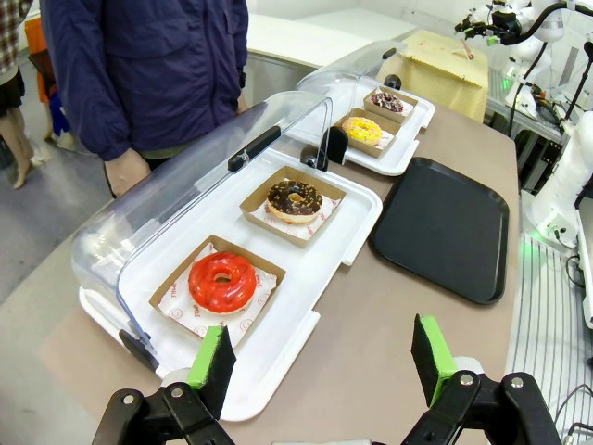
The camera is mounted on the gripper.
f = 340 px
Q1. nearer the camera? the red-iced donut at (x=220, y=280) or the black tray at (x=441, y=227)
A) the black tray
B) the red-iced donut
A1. B)

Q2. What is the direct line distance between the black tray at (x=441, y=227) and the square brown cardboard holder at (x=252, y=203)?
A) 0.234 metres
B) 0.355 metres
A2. B)

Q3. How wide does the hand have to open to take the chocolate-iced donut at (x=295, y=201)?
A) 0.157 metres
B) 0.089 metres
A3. B)

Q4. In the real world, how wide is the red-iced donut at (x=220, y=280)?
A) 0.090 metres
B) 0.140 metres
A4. A)

